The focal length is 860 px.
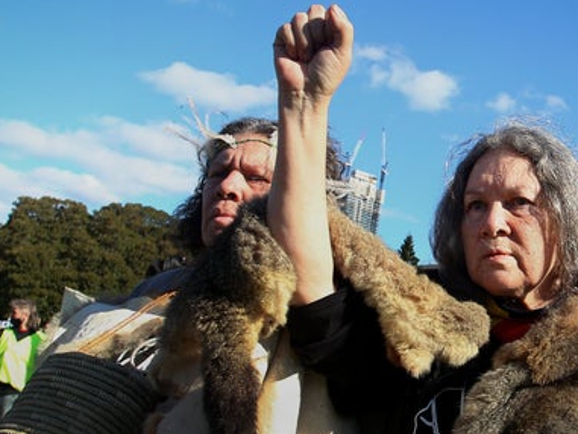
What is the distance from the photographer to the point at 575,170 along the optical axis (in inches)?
89.5

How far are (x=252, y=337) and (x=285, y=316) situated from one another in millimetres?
96

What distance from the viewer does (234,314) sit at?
6.27 feet

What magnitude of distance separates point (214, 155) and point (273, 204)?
856mm

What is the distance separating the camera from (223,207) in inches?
103

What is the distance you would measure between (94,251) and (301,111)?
161 ft

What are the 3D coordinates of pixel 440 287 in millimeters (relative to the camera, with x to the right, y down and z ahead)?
(378, 175, 2111)

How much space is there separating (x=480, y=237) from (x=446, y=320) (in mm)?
331

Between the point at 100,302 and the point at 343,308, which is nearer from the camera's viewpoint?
the point at 343,308

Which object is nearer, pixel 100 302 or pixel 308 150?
pixel 308 150

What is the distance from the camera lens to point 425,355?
1927 millimetres

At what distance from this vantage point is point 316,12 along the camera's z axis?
195cm

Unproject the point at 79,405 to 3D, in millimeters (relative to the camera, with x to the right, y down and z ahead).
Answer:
(-503, 455, 2079)

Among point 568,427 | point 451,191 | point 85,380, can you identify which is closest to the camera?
point 568,427

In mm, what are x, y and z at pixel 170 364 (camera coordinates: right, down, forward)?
(-280, 351, 2039)

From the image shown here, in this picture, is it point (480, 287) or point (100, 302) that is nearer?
point (480, 287)

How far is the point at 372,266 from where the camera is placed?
2.01m

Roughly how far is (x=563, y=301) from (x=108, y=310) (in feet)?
4.32

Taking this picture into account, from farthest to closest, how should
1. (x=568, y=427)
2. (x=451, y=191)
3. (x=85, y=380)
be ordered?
(x=451, y=191) → (x=85, y=380) → (x=568, y=427)

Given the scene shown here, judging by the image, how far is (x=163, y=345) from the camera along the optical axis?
2036mm

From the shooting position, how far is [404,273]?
2017 millimetres

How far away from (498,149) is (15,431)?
1.43 m

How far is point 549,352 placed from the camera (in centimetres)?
184
